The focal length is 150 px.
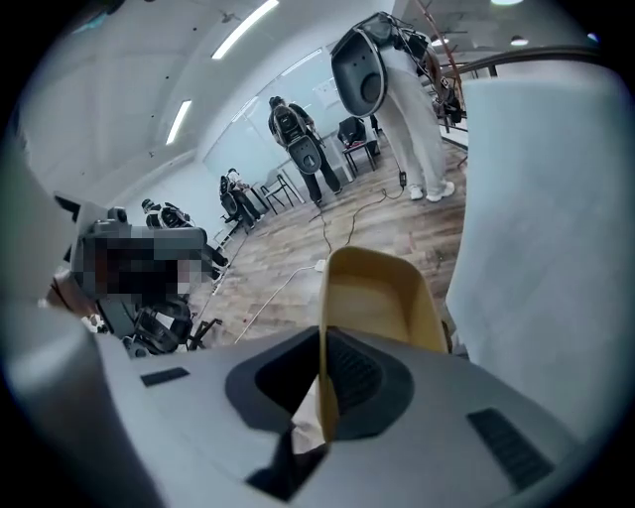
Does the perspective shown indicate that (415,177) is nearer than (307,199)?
Yes

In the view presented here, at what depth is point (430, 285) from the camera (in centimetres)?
65.3

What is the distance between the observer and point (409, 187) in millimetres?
1093

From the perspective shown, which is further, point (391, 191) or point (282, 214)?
point (282, 214)

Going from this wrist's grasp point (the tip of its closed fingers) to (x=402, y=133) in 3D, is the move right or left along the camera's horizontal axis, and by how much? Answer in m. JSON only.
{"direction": "right", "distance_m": 0.510}

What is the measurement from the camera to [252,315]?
3.908 ft

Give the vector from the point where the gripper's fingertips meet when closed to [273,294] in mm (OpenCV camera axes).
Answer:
(-440, 304, 1131)

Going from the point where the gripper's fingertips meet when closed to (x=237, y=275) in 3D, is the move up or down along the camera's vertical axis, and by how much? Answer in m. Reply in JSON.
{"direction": "down", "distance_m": 0.258}

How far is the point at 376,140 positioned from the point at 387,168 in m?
1.10

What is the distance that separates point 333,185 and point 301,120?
0.91 meters

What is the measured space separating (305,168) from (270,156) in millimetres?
2058

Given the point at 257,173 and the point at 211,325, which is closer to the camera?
the point at 211,325

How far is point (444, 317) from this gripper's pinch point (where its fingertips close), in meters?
0.71

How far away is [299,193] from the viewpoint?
245.8 cm

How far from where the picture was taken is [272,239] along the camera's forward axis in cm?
208.6

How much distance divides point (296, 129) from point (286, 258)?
1.46m

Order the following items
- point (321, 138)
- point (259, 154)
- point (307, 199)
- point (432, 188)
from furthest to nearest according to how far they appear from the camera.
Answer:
point (259, 154) > point (307, 199) > point (321, 138) > point (432, 188)

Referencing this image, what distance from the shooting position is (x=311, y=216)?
193.0 centimetres

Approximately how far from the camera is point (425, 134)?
621 millimetres

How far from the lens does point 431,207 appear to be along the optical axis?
0.96 metres

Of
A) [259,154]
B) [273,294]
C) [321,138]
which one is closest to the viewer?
[273,294]

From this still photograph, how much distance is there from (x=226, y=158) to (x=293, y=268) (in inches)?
153.38

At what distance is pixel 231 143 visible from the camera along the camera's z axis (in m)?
2.84

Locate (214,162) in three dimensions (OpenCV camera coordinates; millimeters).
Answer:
(-3029, -2505, 3209)

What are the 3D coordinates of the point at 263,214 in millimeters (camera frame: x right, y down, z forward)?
(-1514, -946, 3485)

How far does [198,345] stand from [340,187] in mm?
2678

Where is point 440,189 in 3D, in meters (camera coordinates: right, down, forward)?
(0.834, -0.466, 0.882)
